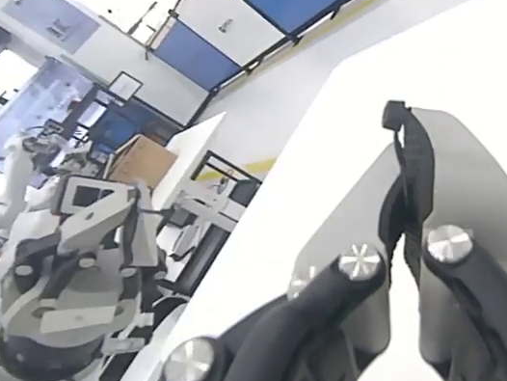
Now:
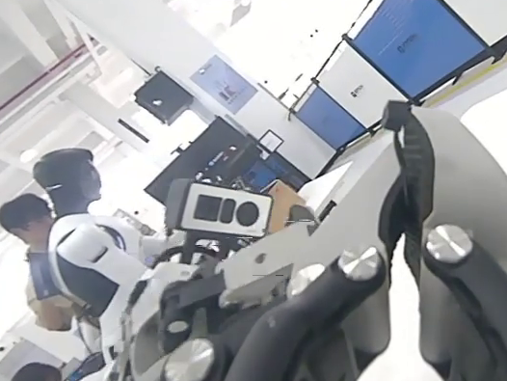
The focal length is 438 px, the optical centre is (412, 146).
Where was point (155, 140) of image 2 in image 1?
out of view
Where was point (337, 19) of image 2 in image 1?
out of view
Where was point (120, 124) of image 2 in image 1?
out of view
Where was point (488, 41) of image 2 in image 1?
out of view
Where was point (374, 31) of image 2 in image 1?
out of view
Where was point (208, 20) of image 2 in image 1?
out of view
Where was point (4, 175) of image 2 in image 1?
out of view
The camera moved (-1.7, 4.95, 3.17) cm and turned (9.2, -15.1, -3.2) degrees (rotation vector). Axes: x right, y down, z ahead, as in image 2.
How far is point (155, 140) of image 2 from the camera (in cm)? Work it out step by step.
Match in image 1: out of view, so can't triangulate
Depth by eye ≈ 541.3 cm
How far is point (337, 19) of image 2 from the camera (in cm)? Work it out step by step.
Match in image 1: out of view, so can't triangulate
Depth by eye ≈ 649.3 cm
